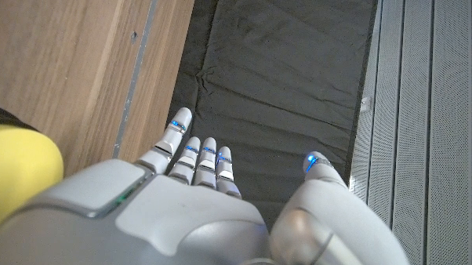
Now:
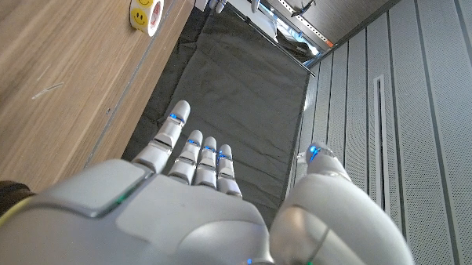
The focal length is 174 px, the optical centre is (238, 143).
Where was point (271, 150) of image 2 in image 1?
[332, 93]
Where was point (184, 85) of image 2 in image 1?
[219, 28]
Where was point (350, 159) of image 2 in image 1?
[440, 94]
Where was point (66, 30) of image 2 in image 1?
out of view
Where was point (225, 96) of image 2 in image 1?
[268, 33]
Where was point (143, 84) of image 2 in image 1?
[172, 16]
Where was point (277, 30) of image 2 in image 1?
out of view
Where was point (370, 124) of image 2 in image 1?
out of view
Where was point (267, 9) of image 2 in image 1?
out of view
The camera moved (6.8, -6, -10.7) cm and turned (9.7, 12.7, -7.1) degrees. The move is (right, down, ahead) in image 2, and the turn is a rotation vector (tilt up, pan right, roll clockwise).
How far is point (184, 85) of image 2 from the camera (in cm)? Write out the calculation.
In image 1: (219, 28)
Lens distortion: small, but non-square pixels can throw off triangulation
Depth by eye ≈ 82.1 cm
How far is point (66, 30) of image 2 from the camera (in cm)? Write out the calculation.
In image 1: out of view, so can't triangulate
Depth by eye ≈ 16.7 cm
